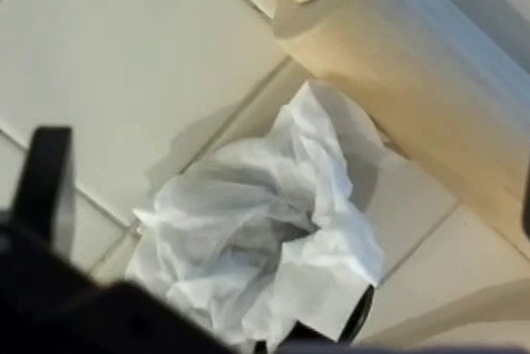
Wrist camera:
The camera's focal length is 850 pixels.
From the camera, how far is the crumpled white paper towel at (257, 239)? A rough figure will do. About 32 cm.
